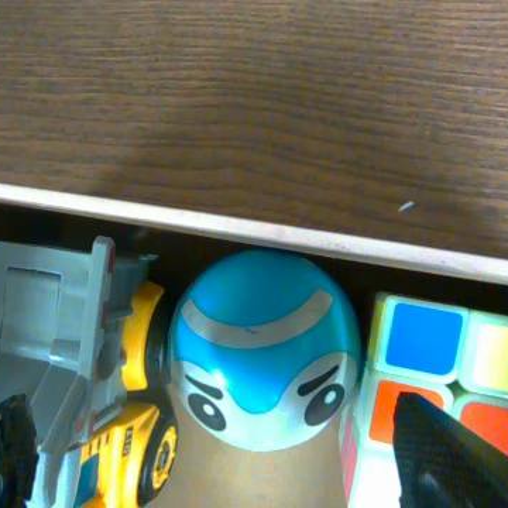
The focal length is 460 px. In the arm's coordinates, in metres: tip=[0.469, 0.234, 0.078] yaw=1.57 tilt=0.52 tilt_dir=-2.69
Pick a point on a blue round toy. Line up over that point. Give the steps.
Blue round toy: pixel (264, 333)
Where the gripper would land: (225, 390)
Gap right in the picture ≈ 0.009 m
Gap up in the picture ≈ 0.015 m
Picture right, in the arm's axes = (cos(yaw), sin(yaw)) = (cos(1.57), sin(1.57)) = (0.001, 1.000)
Picture up, in the arm's axes = (-sin(yaw), cos(yaw)) = (-1.000, 0.001)
Move = gap right * picture right + gap up * picture up = 0.009 * (0.001, 1.000) + 0.015 * (-1.000, 0.001) = (-0.015, 0.009) m
Goal = tip + move = (0.469, 0.234) + (-0.015, 0.009) = (0.454, 0.243) m
Distance to move = sqrt((-0.015)^2 + 0.009^2) = 0.017 m
Lined up before the move (within 0.02 m)? 0.017 < 0.02, so yes
